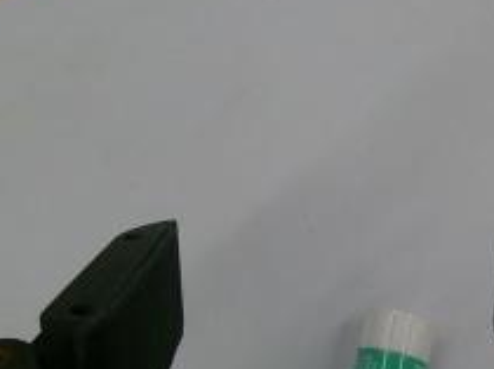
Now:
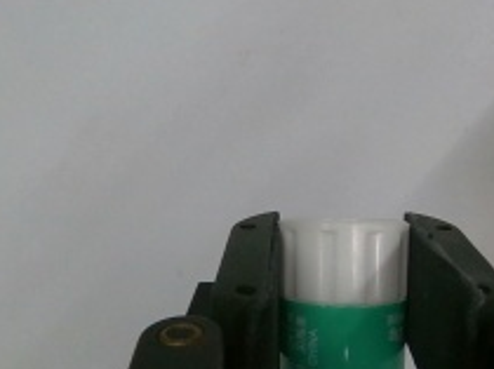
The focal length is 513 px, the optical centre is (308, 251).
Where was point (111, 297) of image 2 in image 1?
[236, 258]
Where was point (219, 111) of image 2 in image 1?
[360, 99]
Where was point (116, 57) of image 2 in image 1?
[269, 53]
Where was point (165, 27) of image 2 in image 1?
[316, 30]
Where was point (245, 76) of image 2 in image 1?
[387, 71]
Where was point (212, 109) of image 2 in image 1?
[353, 97]
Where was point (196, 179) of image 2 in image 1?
[331, 156]
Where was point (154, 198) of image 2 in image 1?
[289, 170]
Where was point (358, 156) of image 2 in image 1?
out of view
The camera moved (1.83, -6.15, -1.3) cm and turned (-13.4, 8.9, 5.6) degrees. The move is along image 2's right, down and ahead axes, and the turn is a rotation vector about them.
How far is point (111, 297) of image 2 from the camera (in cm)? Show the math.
Match in image 1: (236, 258)
Lens distortion: small
With the camera's turn undone = (236, 258) rotated by (13.4, -8.9, -5.6) degrees = (144, 146)
Disparity in y = 146 − 297 = -151 px
Pixels from centre = 146 − 251 = -105 px
Depth = (focal length × move down − pixels from centre × move ahead) / disparity = (513 × (-6.15) − (-105) × (-1.3)) / (-151) = (-3154.95 − 136.5) / (-151) = -3291.45 / (-151) = 21.8 cm
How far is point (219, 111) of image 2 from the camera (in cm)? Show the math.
Match in image 1: (360, 99)
Lens distortion: small
With the camera's turn undone = (360, 99) rotated by (13.4, -8.9, -5.6) degrees = (258, -45)
Disparity in y = -45 − 111 = -156 px
Pixels from centre = -45 − 251 = -296 px
Depth = (focal length × move down − pixels from centre × move ahead) / disparity = (513 × (-6.15) − (-296) × (-1.3)) / (-156) = (-3154.95 − 384.8) / (-156) = -3539.75 / (-156) = 22.7 cm
